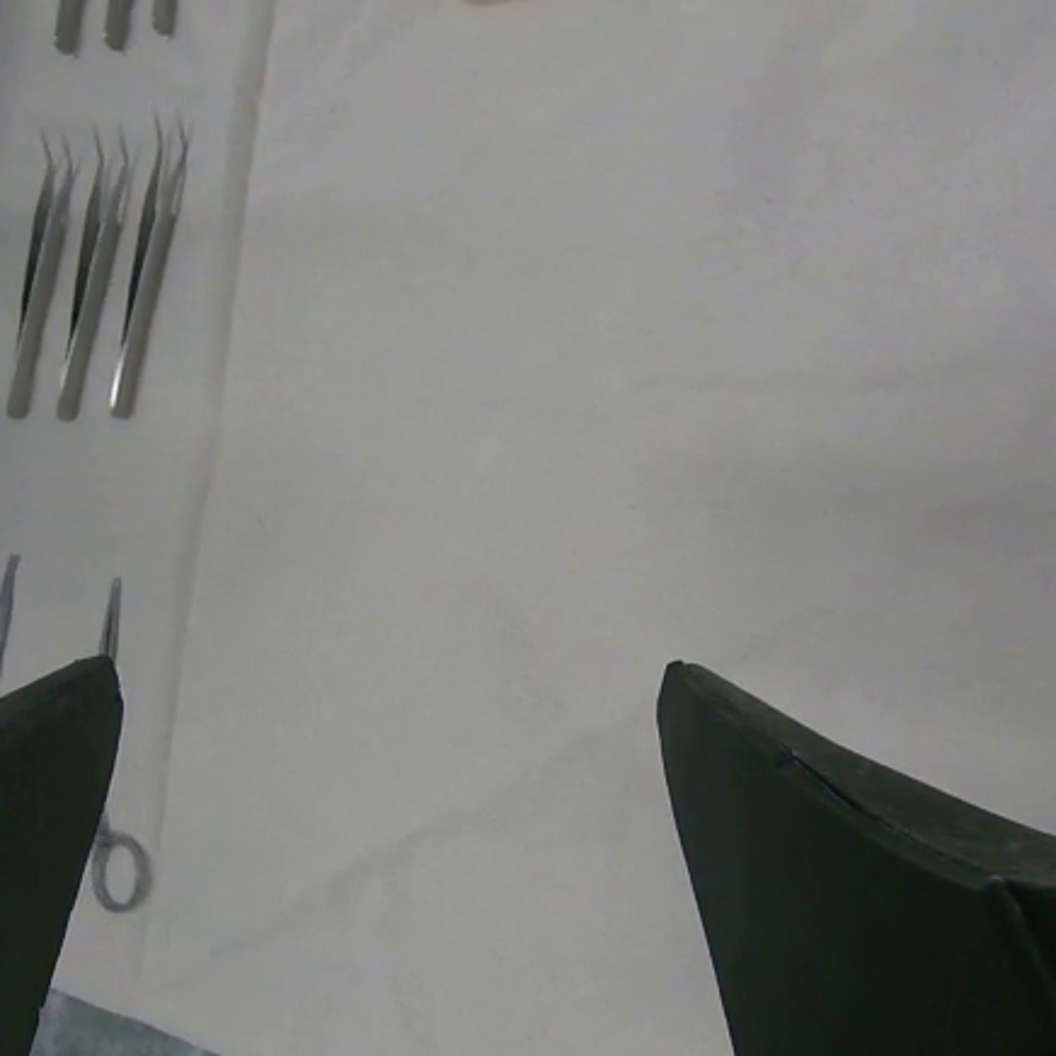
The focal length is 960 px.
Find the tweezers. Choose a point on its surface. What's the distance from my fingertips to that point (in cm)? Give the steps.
Where the fingertips would meet: at (385, 685), depth ≈ 14.9 cm
Tweezers: at (165, 190), depth ≈ 37.5 cm
Forward = object depth − fingertip depth = 37.5 − 14.9 = 22.6 cm
Right of the fingertips ≈ -9.5 cm
Down from the fingertips ≈ -16.7 cm
Distance = √(forward² + right² + down²) = √(22.6² + (-9.5)² + (-16.7)²) = 29.7 cm
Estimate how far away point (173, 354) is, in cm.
37.0
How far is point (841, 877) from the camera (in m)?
0.09
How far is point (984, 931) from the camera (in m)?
0.06
